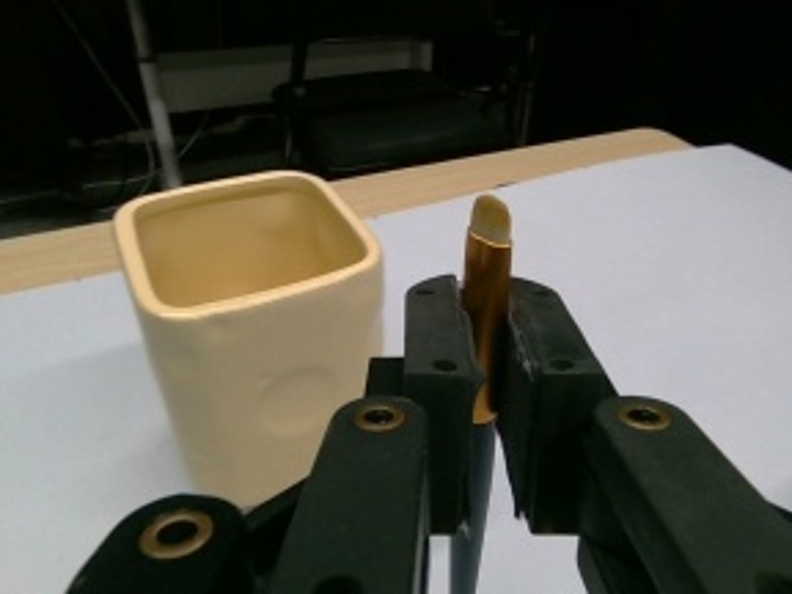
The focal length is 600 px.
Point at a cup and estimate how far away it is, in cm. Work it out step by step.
Location: (248, 342)
Endpoints: (151, 365), (383, 295)
Apparent size = √((383 - 151)² + (365 - 295)²) = 242 px
Physical size ≈ 8.0 cm
Distance = focal length × physical size / apparent size = 600 × 8.0 / 242 = 19.8 cm
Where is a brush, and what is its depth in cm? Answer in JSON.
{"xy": [485, 292], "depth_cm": 10.1}
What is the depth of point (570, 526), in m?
0.09
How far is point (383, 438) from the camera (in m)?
0.07
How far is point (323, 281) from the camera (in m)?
0.19
